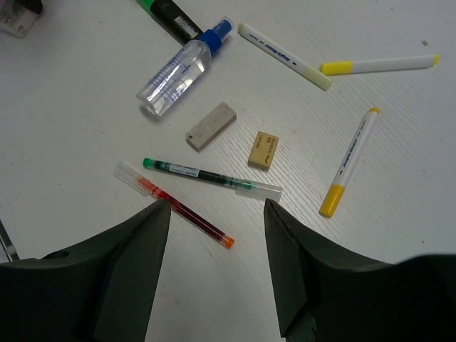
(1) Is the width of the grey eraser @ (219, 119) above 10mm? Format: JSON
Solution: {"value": true}
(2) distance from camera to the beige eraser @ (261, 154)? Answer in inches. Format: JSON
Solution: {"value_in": 10.7}
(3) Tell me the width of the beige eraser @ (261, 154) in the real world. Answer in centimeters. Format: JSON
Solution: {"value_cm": 2.2}
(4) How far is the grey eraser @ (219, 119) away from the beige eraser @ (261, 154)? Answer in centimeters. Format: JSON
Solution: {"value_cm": 5.8}
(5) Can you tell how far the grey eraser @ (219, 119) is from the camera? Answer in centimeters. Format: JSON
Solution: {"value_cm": 28.6}
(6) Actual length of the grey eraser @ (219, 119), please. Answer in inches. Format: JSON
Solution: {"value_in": 2.2}
